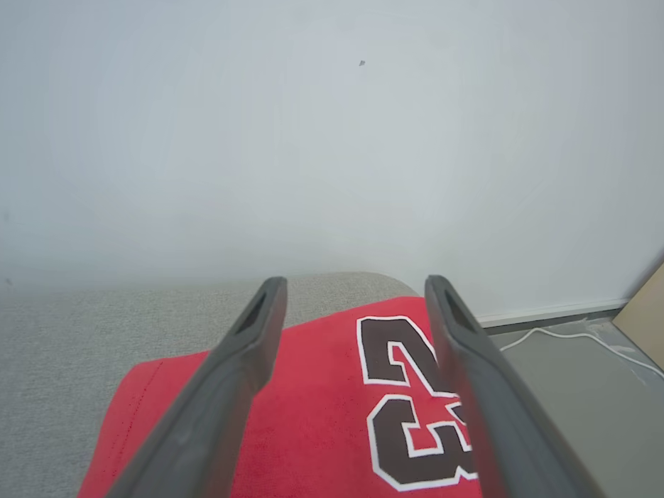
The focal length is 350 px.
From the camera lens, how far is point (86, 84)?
33.2cm

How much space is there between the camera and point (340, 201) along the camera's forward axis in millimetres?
476

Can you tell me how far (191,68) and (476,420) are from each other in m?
0.381

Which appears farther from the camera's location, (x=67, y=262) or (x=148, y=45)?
(x=67, y=262)

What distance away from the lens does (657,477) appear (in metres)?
0.545

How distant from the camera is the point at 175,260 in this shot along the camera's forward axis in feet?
1.560

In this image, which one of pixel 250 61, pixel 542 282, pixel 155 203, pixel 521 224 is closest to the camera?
pixel 250 61

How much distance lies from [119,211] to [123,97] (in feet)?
0.430

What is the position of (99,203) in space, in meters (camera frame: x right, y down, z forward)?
(-0.255, -0.050, 0.406)

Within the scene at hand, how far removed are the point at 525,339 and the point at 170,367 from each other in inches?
31.37

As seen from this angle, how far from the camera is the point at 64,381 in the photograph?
9.65 inches

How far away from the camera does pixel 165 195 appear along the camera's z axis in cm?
41.9

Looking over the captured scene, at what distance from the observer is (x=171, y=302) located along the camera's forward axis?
0.322 m

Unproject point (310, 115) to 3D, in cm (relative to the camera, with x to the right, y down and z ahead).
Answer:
(-2.3, -15.0, 39.6)

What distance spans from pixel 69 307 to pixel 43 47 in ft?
0.724

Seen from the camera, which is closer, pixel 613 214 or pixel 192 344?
pixel 192 344

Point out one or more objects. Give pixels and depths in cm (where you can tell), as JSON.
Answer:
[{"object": "grey floor", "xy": [586, 399], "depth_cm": 66.2}, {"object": "garment", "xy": [325, 420]}, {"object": "white cable", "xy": [624, 356]}]

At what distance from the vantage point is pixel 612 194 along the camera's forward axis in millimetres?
600
